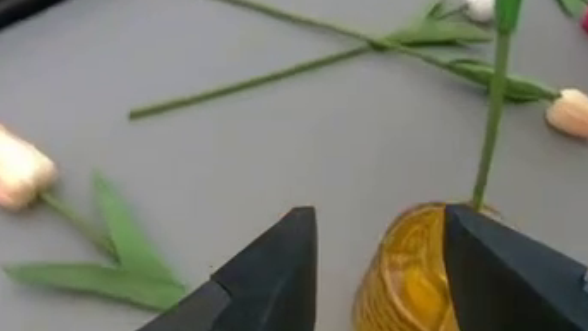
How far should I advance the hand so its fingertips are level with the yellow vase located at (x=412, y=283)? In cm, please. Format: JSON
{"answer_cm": 11}

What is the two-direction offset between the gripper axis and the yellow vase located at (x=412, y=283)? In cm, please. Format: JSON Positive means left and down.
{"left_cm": -3, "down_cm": 9}

